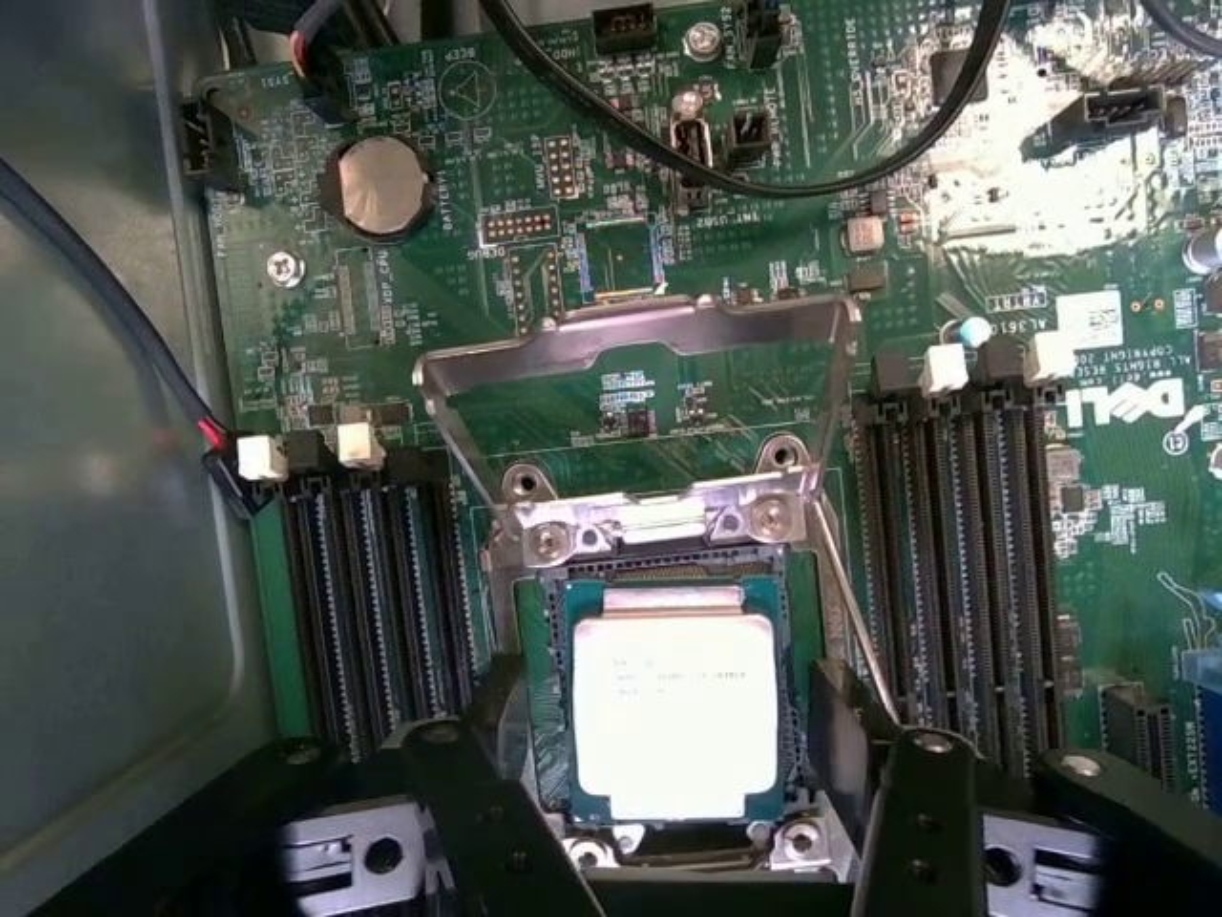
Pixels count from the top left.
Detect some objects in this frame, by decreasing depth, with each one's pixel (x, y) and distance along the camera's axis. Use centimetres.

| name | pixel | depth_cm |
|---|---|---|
| black memory slot | [325, 703] | 16.7 |
| black memory slot | [426, 702] | 16.5 |
| metal screw | [287, 270] | 16.3 |
| black memory slot | [877, 568] | 15.9 |
| black memory slot | [927, 616] | 15.9 |
| metal screw | [548, 541] | 15.8 |
| black memory slot | [963, 505] | 15.6 |
| metal screw | [770, 518] | 15.5 |
| black memory slot | [993, 447] | 15.5 |
| metal screw | [703, 41] | 15.5 |
| green motherboard | [1068, 197] | 15.4 |
| metal screw | [688, 104] | 14.5 |
| black cable | [29, 211] | 11.6 |
| metal screw | [1081, 765] | 9.1 |

